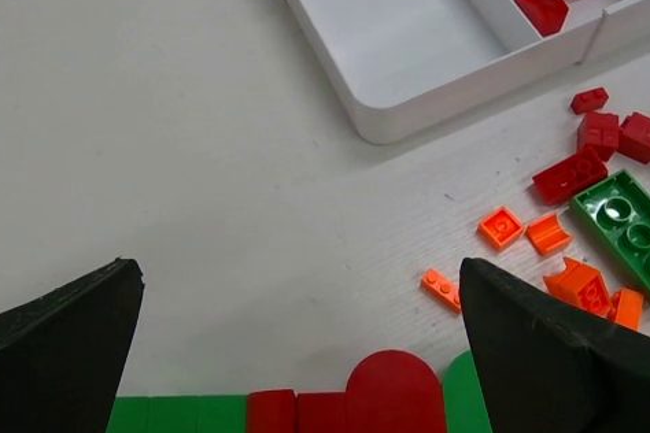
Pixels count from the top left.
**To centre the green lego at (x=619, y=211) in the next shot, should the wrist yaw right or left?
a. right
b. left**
a.

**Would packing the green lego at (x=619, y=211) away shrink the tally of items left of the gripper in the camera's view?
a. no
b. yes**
a.

